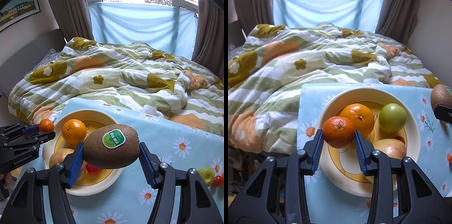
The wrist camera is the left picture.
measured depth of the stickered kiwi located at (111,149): 0.091 meters
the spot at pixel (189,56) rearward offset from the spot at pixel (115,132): 0.850 meters
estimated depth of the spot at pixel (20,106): 0.620 meters
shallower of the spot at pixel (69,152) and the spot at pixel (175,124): the spot at pixel (69,152)
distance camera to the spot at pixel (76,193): 0.147 meters
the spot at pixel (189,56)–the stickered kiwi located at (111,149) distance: 1.517 meters
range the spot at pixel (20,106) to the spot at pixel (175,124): 0.984 meters
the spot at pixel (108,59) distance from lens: 0.734 meters
